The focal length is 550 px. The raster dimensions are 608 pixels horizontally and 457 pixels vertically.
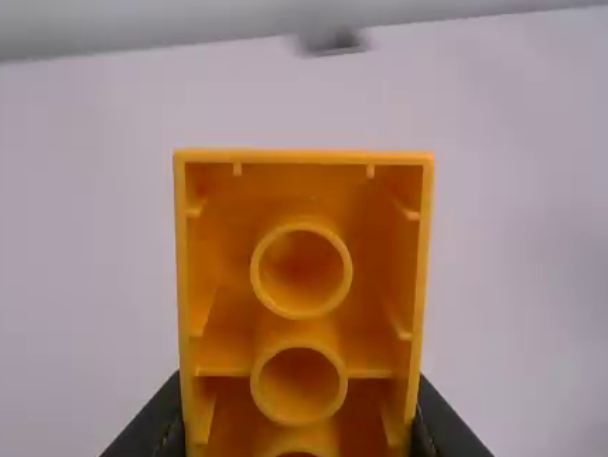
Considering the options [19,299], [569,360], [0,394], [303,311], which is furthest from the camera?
[569,360]

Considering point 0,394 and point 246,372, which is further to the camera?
point 0,394

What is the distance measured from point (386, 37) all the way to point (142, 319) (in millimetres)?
332

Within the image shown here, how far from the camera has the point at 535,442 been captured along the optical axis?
1.001 ft

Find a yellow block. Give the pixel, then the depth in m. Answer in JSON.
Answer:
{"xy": [299, 190], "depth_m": 0.077}

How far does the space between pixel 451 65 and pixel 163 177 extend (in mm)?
282

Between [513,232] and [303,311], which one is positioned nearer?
[303,311]

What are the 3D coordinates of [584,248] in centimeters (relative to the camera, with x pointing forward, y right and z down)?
(39.6, 19.9, 1.4)

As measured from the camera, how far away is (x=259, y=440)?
8.5cm

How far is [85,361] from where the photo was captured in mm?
269

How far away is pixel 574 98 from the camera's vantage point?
1.639 ft

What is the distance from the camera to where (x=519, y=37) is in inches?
21.12

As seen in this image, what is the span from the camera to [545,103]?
1.588ft

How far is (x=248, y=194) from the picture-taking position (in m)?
0.077

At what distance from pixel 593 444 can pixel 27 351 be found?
0.303 metres

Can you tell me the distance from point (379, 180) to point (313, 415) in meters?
0.035

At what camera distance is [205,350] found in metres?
0.082

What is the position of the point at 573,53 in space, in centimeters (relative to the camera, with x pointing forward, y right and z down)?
(54.4, 26.7, -17.4)
